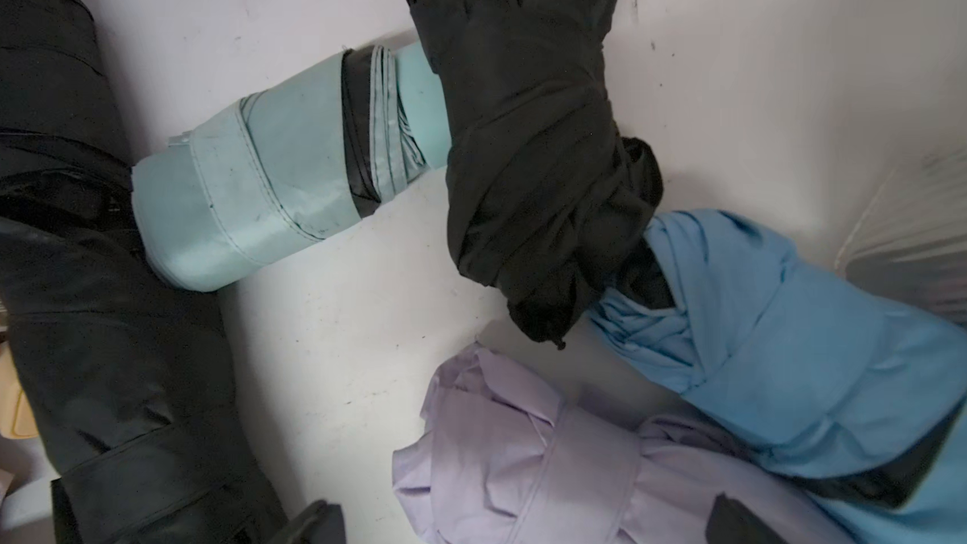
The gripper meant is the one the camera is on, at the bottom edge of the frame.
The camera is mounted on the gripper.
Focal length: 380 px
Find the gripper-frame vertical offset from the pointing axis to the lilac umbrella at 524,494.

It's 0.8in down.

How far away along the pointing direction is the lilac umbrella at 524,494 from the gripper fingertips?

I'd say 0.9in.

